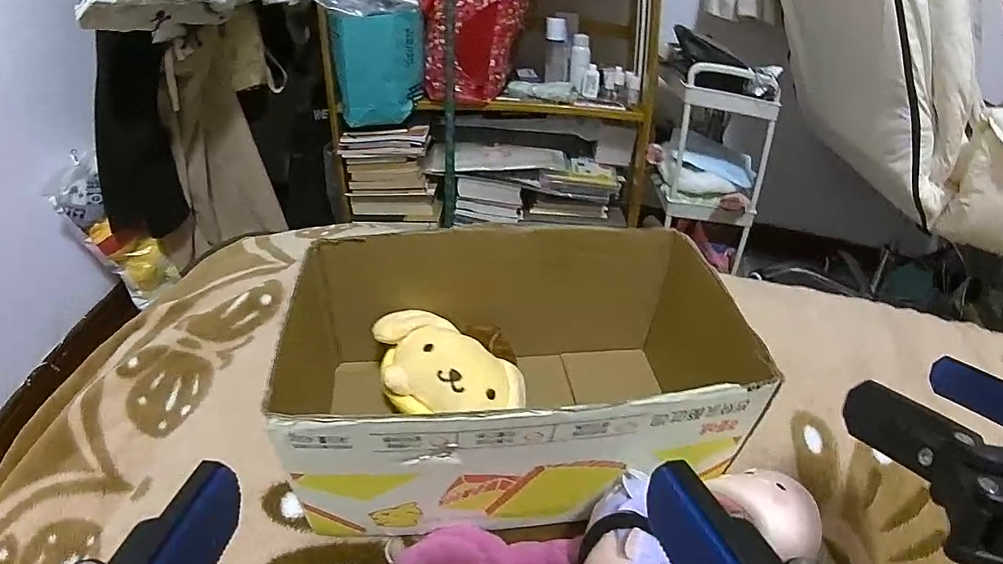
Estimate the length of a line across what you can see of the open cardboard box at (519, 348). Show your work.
Real size ≈ 18.0 cm
Edges: (512, 226), (530, 525)
Size in the image = sqrt((530 - 512)^2 + (525 - 226)^2) = 300 px
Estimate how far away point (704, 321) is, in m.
0.283
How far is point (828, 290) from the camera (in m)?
1.019
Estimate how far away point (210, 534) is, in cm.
8.6
